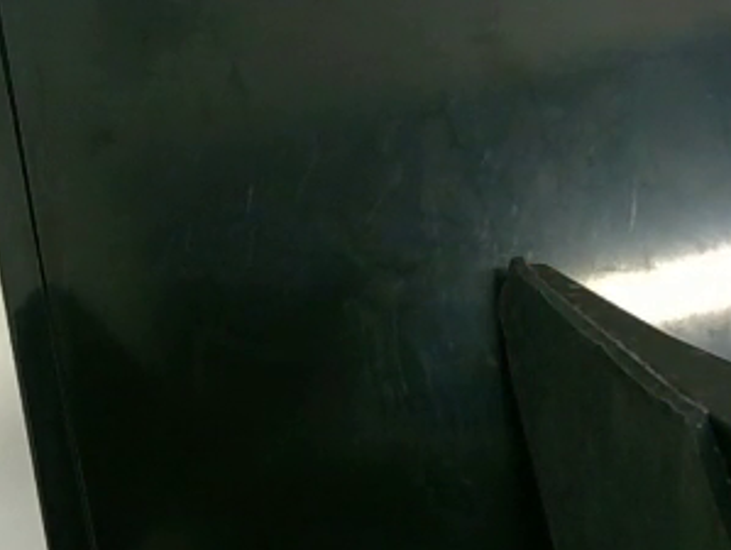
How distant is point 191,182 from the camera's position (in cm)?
16.5

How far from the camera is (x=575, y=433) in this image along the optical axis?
124mm

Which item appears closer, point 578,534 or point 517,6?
point 578,534

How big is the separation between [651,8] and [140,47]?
9.0cm

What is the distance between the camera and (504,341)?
0.159 meters

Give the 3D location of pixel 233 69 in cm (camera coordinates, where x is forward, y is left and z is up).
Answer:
(16.7, 2.4, 3.7)

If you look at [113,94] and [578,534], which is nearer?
[578,534]

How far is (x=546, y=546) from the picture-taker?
0.516 ft

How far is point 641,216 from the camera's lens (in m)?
0.160

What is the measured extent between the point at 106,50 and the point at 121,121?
1.4 cm

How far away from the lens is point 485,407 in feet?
0.523

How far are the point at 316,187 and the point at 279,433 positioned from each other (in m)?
0.042

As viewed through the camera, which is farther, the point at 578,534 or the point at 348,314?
the point at 348,314

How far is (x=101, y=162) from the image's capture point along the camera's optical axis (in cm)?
16.7

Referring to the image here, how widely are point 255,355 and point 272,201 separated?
26mm

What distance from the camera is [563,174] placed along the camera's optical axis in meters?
0.162

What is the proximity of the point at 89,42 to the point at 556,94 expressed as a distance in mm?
84

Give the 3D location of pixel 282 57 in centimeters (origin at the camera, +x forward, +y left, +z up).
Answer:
(16.7, 1.5, 3.9)

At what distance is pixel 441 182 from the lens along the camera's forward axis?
0.163 m

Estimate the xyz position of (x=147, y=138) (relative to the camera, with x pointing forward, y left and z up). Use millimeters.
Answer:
(167, 39, 24)

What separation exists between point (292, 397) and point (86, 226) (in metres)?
0.047
